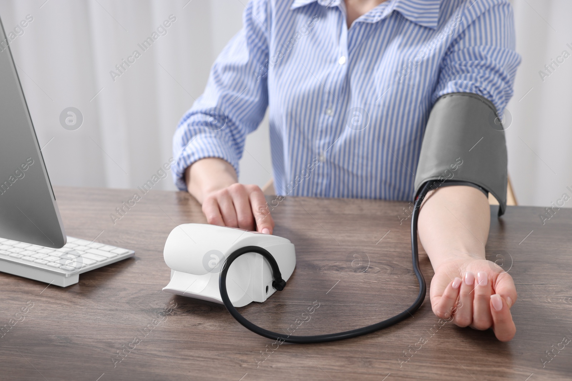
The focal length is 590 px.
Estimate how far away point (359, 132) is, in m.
1.069
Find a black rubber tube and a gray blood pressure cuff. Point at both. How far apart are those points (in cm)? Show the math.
Black rubber tube: pixel (282, 284), depth ≈ 63.9 cm
Gray blood pressure cuff: pixel (464, 146), depth ≈ 80.9 cm
Difference across the image ≈ 29.5 cm
Depth difference = 80.9 - 63.9 = 17.0 cm
Total distance = sqrt(difference across the image^2 + depth difference^2) = sqrt(29.5^2 + 17.0^2) = 34.0 cm
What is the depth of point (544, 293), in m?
0.639
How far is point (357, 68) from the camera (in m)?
1.063
